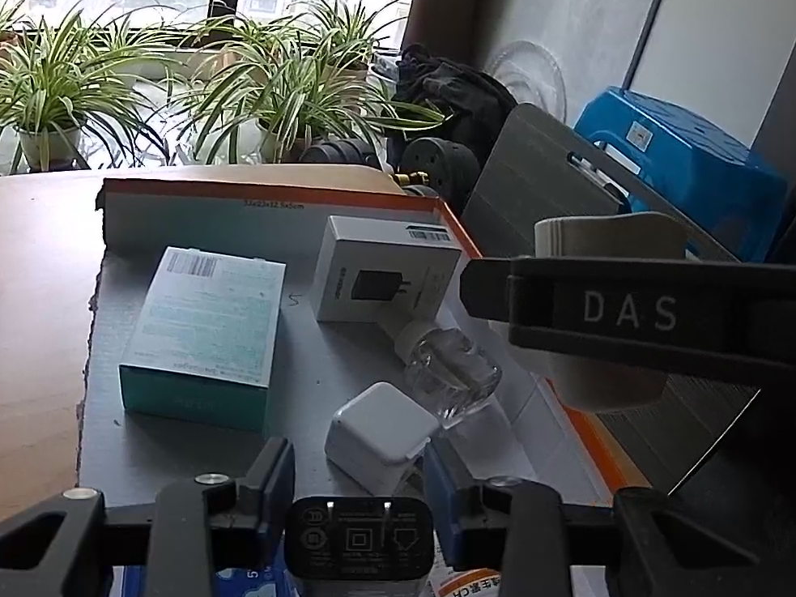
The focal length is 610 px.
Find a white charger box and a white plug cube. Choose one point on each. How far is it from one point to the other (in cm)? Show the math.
White charger box: pixel (384, 269), depth ≈ 34.0 cm
White plug cube: pixel (380, 439), depth ≈ 25.9 cm
Gap in the image plane ≈ 8.0 cm
Depth gap = 34.0 - 25.9 = 8.1 cm
Total distance = √(gap in the image plane² + depth gap²) = √(8.0² + 8.1²) = 11.4 cm
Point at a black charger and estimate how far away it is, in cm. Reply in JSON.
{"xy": [359, 552], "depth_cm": 12.0}
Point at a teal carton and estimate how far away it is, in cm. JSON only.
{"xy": [202, 326], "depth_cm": 28.6}
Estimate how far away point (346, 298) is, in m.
0.347
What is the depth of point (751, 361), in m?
0.079
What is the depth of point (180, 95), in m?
1.224
